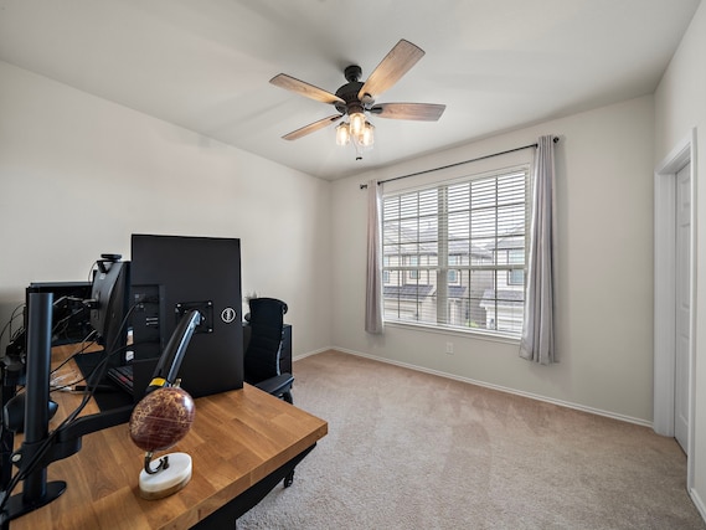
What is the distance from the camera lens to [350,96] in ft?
6.82

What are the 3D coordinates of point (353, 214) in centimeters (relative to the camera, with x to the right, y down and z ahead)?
(-3, -79, 455)

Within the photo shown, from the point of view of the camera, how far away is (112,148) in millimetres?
2457

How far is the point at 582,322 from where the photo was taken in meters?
2.89

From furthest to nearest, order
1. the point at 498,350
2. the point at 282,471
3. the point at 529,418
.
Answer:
the point at 498,350 → the point at 529,418 → the point at 282,471

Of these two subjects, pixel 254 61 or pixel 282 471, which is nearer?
pixel 282 471

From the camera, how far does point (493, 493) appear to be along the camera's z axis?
1814 millimetres

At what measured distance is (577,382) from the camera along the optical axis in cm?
289

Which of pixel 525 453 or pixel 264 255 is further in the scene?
pixel 264 255

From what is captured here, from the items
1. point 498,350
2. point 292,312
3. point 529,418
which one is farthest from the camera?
point 292,312

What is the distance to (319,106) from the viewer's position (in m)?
2.61

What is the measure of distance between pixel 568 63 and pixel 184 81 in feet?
9.37

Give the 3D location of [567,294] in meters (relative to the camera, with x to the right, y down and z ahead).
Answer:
(2.05, 0.29, 2.96)

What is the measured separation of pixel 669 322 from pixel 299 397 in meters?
3.17

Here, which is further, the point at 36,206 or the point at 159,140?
the point at 159,140

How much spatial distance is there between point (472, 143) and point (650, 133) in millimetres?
1454

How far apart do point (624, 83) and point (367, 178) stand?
2.74 metres

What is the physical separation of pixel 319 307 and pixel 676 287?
3.76 metres

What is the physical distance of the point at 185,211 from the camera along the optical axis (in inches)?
117

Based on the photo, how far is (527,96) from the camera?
259cm

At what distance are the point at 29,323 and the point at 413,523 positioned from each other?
1884mm

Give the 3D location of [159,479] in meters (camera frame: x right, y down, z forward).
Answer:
(-0.45, 0.50, 0.66)

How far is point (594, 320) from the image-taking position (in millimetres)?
2837
